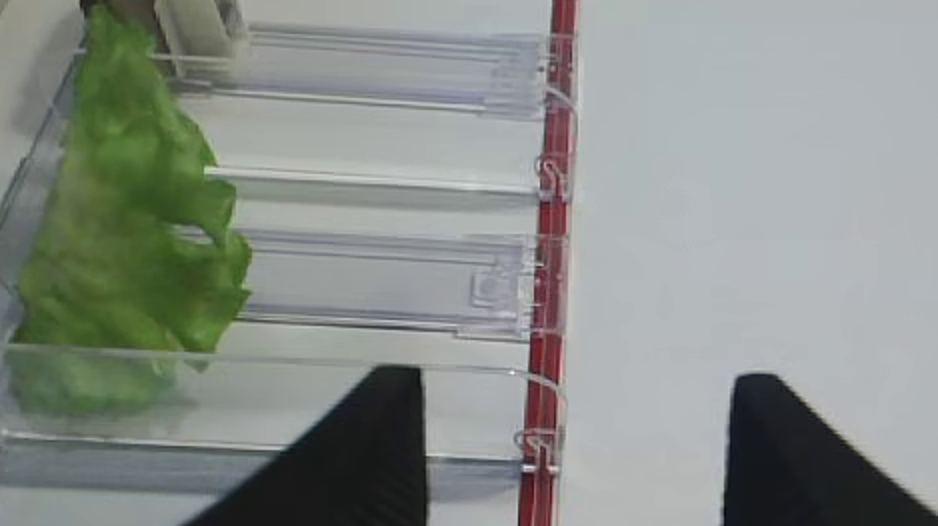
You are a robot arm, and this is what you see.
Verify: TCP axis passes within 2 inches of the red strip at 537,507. nope
